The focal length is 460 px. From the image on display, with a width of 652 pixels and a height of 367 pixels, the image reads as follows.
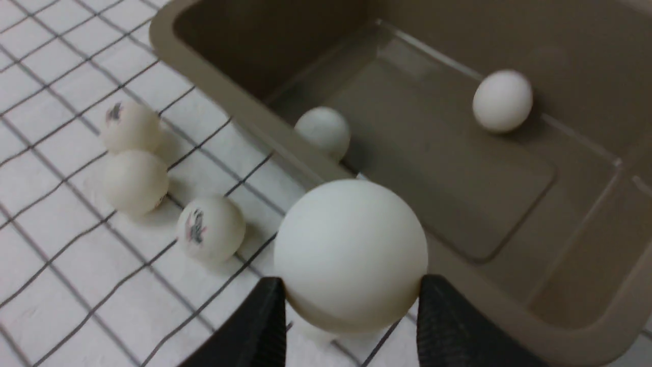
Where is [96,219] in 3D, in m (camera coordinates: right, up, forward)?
(-0.160, -0.019, 0.310)

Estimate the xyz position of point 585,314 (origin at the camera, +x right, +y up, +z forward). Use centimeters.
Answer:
(10.9, -5.4, 20.4)

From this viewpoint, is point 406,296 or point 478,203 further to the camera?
point 478,203

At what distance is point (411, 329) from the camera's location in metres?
0.27

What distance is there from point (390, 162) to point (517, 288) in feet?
0.39

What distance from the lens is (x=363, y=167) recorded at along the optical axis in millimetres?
333

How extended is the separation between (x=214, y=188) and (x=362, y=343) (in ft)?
0.48

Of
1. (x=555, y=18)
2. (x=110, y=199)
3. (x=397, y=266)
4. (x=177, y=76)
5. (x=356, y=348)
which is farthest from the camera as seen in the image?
(x=177, y=76)

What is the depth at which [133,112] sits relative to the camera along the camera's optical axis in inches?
12.33

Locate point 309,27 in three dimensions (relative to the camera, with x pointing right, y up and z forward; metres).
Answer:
(-0.021, 0.131, 0.368)

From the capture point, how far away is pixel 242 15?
0.32m

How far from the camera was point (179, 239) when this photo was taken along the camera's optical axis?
0.27 meters

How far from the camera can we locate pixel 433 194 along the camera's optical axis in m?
0.32

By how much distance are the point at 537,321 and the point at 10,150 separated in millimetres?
367

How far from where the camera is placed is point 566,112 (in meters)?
0.34

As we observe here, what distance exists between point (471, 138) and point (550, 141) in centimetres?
5.8

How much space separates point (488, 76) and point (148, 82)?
276 mm

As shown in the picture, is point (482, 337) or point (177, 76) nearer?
point (482, 337)

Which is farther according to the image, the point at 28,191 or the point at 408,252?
the point at 28,191

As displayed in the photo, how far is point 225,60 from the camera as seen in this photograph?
326mm

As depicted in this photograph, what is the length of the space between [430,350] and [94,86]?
14.64 inches

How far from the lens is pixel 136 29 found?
0.42 metres

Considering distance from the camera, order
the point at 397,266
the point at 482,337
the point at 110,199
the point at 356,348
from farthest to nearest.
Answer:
the point at 110,199
the point at 356,348
the point at 397,266
the point at 482,337
